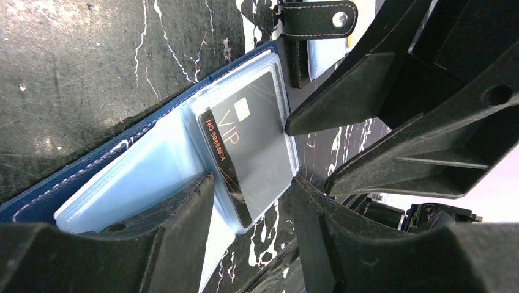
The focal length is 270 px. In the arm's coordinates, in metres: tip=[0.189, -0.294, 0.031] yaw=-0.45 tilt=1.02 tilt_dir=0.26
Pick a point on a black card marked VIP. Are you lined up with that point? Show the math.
Black card marked VIP: pixel (251, 147)
Where the gripper would land if lowered vertically: (240, 177)
Error right in the image ≈ 0.009 m
Error up in the image ≈ 0.016 m
Image right, in the arm's axes = (cos(yaw), sin(yaw)) = (cos(-0.45), sin(-0.45)) = (0.900, -0.435)
Image up, in the arm's axes = (-sin(yaw), cos(yaw)) = (0.435, 0.900)
Move = error right × image right + error up × image up = 0.009 × (0.900, -0.435) + 0.016 × (0.435, 0.900) = (0.015, 0.010) m
New position = tip + move = (0.189, -0.294) + (0.015, 0.010) = (0.204, -0.284) m
Length of the move = √(0.015² + 0.010²) = 0.018 m
Lined up (within 0.02 m)? 0.018 < 0.02, so yes
